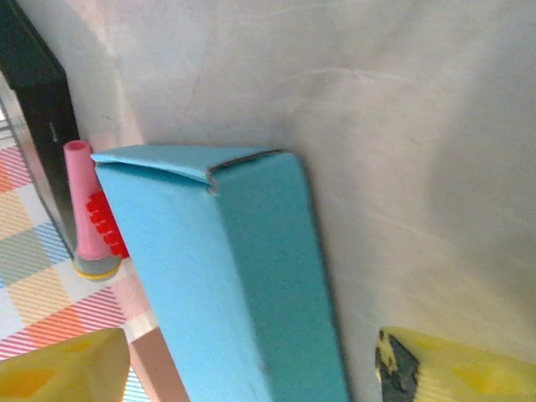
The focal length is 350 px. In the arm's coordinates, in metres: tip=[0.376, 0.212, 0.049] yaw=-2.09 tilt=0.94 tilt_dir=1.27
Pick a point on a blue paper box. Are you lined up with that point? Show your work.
Blue paper box: pixel (215, 221)
Going straight down, the gripper lands at: (346, 282)
Gap right in the picture: about -0.025 m
Gap up in the picture: about 0.024 m
Picture right, in the arm's axes = (cos(yaw), sin(yaw)) = (cos(-2.09), sin(-2.09)) = (-0.496, -0.868)
Picture up, in the arm's axes = (-sin(yaw), cos(yaw)) = (0.868, -0.496)
Move = gap right * picture right + gap up * picture up = -0.025 * (-0.496, -0.868) + 0.024 * (0.868, -0.496) = (0.033, 0.010) m
Goal = tip + move = (0.376, 0.212) + (0.033, 0.010) = (0.409, 0.222) m
Distance to move = sqrt(0.033^2 + 0.010^2) = 0.034 m
Lined up (within 0.02 m)? 0.034 >= 0.02, so no
